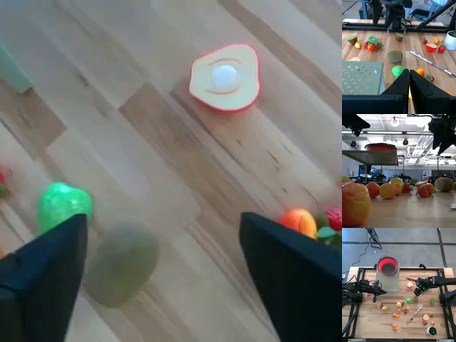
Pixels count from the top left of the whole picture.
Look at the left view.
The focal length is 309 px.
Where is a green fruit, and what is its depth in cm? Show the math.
Location: (61, 206)
Endpoints: (36, 210), (91, 196)
Size in the image = sqrt((91 - 36)^2 + (210 - 196)^2) = 57 px
True size: about 4.8 cm
Distance from the camera = focal length * true size / size in the image = 309 * 4.8 / 57 = 26.0 cm
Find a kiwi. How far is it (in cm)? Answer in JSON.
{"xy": [122, 261], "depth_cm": 22.6}
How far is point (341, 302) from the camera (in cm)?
6.1
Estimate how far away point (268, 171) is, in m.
0.26
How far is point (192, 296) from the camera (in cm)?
25.7
